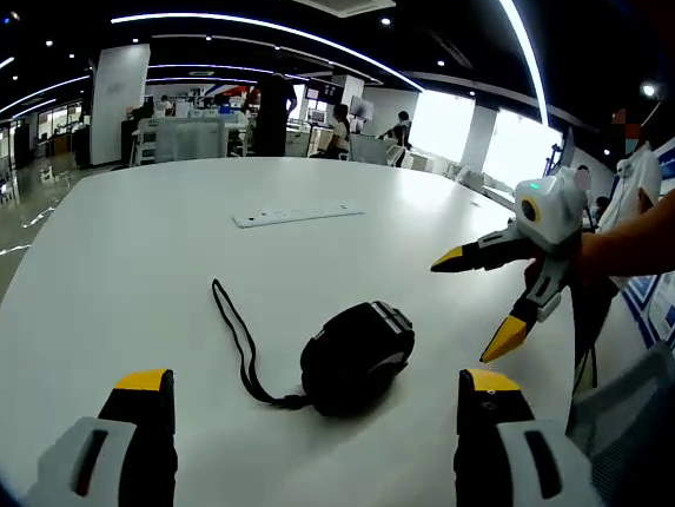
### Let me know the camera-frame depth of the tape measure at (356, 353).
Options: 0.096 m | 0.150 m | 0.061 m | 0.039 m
0.150 m

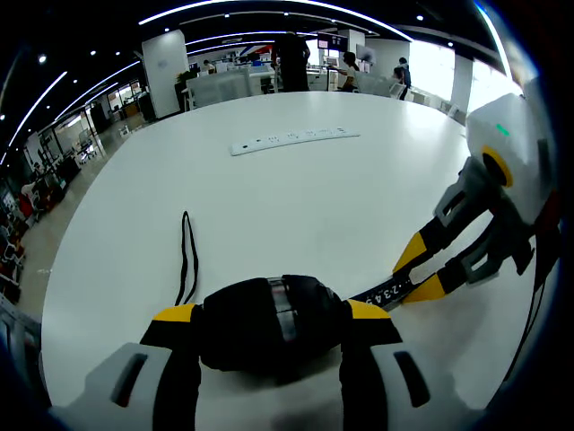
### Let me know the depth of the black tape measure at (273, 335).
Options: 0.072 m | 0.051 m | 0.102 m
0.072 m

